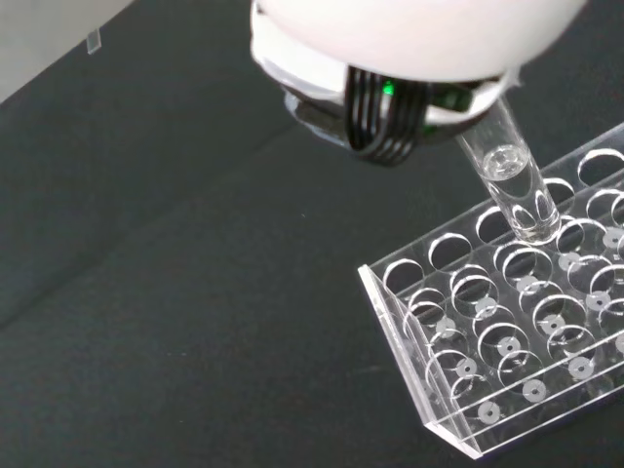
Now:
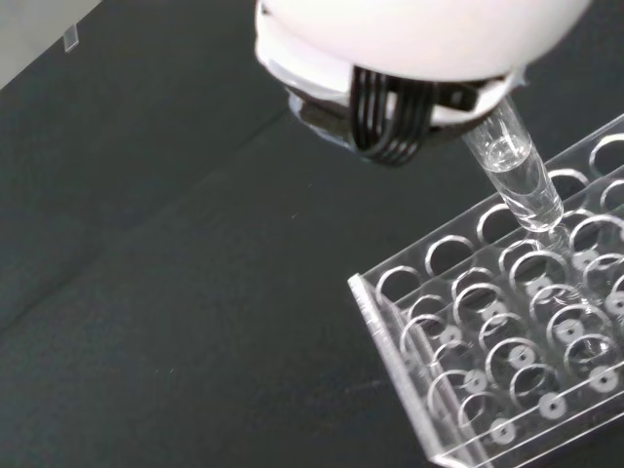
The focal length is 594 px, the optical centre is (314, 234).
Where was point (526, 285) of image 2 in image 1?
[515, 280]
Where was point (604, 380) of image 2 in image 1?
[581, 369]
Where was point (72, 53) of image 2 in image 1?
[93, 56]
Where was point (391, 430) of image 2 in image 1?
[388, 411]
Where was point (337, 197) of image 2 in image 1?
[344, 199]
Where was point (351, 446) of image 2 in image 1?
[351, 424]
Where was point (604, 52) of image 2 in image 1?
[592, 75]
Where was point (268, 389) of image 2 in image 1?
[275, 372]
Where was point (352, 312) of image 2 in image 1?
[355, 304]
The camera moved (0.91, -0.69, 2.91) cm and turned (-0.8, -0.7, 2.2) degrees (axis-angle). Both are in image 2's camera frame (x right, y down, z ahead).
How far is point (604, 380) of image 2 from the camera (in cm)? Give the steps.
Same point in image 1: (581, 369)
Lens distortion: small
Without the rotation = (581, 369) rotated by (0.8, 0.7, -2.2) degrees = (594, 351)
Shift in y = 351 - 380 = -29 px
Pixels from centre = 351 - 234 = 117 px
Depth = (focal length · move down - pixels from centre · move ahead) / shift = (594 · (-0.69) - 117 · 2.91) / (-29) = (-409.86 - 340.47) / (-29) = -750.33 / (-29) = 25.9 cm
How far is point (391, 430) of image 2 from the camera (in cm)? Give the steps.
Same point in image 1: (388, 411)
Lens distortion: small
Without the rotation = (388, 411) rotated by (0.8, 0.7, -2.2) degrees = (402, 399)
Shift in y = 399 - 430 = -31 px
Pixels from centre = 399 - 234 = 165 px
Depth = (focal length · move down - pixels from centre · move ahead) / shift = (594 · (-0.69) - 165 · 2.91) / (-31) = (-409.86 - 480.15) / (-31) = -890.01 / (-31) = 28.7 cm
